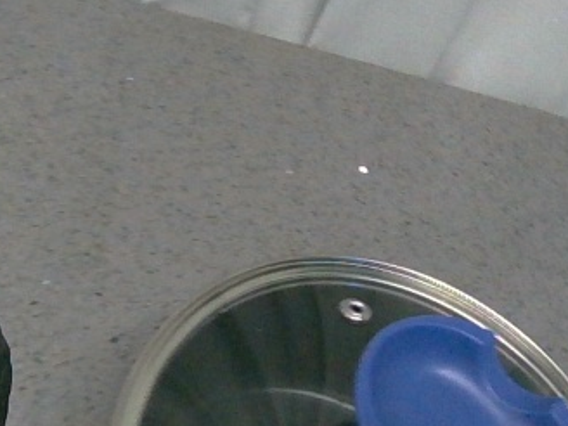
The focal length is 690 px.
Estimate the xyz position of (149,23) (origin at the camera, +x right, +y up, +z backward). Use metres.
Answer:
(-0.094, 0.133, -0.481)

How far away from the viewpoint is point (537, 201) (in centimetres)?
48.1

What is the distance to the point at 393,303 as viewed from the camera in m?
0.25

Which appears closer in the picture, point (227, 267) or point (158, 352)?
point (158, 352)

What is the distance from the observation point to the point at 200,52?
475 millimetres

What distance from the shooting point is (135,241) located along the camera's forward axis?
1.137 feet

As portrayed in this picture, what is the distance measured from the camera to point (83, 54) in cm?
43.5

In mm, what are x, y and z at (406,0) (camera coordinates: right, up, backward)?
(84, 147, -488)

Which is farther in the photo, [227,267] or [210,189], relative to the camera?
[210,189]

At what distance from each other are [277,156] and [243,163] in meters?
0.03

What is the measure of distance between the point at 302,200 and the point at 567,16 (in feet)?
0.81

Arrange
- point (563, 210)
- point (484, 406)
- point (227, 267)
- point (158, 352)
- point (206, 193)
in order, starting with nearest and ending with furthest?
point (484, 406) < point (158, 352) < point (227, 267) < point (206, 193) < point (563, 210)

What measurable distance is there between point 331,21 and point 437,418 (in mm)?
382

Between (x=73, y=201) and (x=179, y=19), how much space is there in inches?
7.76

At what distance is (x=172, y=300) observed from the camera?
33.0 centimetres

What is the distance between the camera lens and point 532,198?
482 millimetres

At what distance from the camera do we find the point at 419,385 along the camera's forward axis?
176 millimetres

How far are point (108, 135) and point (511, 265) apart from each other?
25.2 centimetres

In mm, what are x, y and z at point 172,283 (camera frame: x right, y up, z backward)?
(-55, -34, -337)

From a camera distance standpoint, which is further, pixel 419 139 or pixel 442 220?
pixel 419 139

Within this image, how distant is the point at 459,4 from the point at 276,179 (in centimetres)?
19.6

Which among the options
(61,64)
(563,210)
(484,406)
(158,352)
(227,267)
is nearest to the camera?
(484,406)

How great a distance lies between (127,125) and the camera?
1.322 feet
